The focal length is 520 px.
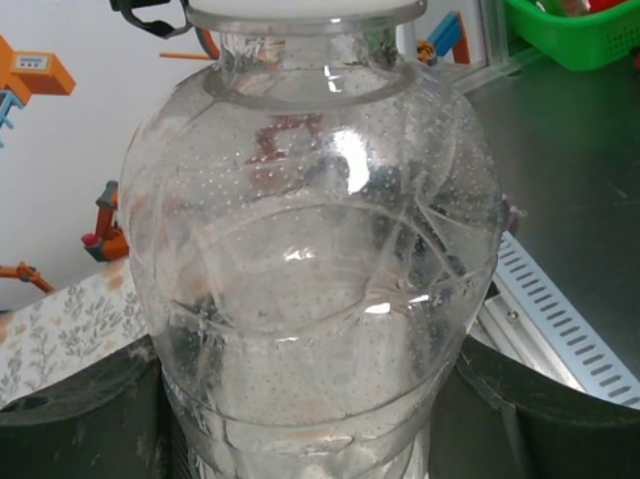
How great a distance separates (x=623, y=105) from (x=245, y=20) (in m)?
0.713

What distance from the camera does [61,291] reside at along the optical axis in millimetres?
789

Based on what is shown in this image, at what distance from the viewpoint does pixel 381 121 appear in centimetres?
7.4

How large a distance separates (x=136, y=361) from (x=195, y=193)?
0.041m

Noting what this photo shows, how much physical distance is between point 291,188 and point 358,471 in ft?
0.160

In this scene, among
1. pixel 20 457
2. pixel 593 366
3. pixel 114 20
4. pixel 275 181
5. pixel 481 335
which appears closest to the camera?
pixel 20 457

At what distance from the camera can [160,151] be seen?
78mm

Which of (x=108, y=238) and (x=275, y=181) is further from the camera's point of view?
(x=108, y=238)

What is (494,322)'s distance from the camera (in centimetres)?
50.7

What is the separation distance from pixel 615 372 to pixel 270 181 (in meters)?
0.464

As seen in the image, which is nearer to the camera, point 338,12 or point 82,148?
point 338,12

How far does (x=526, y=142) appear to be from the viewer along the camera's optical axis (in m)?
0.667

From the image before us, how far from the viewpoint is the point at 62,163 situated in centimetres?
74.6

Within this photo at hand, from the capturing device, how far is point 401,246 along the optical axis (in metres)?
0.072

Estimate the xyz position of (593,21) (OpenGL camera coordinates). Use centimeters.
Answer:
(33.9, 27.1, -64.2)

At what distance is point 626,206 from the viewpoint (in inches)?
21.56

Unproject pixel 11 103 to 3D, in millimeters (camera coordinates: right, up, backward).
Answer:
(-414, 183, -677)

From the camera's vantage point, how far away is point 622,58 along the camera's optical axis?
708 millimetres

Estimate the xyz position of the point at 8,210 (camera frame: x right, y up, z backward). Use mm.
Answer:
(-474, 44, -768)

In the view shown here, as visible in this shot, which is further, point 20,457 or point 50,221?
point 50,221

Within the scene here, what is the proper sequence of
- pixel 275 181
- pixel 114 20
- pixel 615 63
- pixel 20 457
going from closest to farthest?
1. pixel 20 457
2. pixel 275 181
3. pixel 114 20
4. pixel 615 63

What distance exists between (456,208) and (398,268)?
0.044 ft

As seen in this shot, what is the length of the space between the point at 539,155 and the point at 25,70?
0.664m
